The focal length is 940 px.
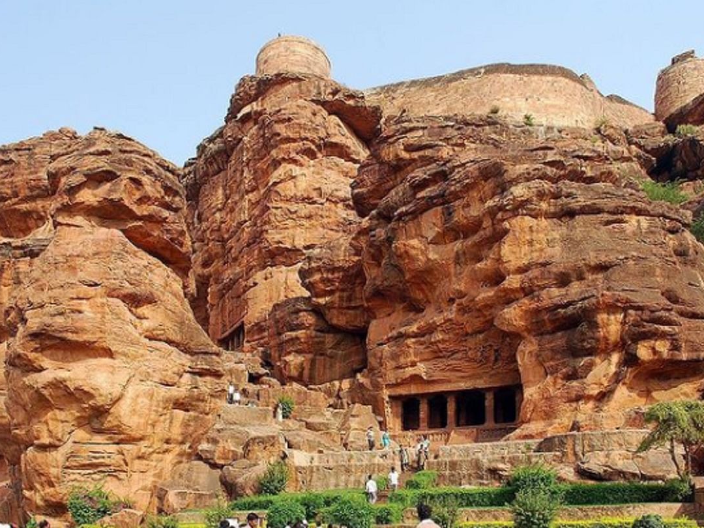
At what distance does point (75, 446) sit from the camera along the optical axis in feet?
79.0

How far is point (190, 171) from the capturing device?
5947 cm

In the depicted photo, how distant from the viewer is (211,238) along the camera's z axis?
55.0 meters

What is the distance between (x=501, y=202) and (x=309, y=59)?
2951 centimetres

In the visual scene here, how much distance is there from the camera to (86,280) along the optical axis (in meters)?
25.4

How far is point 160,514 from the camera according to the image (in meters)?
24.0

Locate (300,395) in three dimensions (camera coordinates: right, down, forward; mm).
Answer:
(-1880, 4826, 34645)

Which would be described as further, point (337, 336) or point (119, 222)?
point (337, 336)

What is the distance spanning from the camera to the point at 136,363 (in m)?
25.2

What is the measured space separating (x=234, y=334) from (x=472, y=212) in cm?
2162

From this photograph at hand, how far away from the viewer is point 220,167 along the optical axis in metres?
55.6

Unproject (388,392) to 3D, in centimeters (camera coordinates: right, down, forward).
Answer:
(131, 463, 3413)

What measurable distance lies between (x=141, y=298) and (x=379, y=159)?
17536 millimetres

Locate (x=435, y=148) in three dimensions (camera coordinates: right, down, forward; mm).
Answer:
(3461, -4819, 39304)

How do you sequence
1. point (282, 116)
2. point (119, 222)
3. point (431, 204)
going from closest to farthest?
1. point (119, 222)
2. point (431, 204)
3. point (282, 116)

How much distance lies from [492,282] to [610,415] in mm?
7095

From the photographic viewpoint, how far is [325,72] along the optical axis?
5802cm

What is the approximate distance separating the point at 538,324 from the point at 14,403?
50.8ft

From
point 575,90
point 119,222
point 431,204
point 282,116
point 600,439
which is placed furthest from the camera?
point 575,90

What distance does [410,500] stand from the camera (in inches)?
850

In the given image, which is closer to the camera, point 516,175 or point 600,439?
point 600,439

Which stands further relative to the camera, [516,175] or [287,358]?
[287,358]

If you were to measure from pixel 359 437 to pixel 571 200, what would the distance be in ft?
33.8
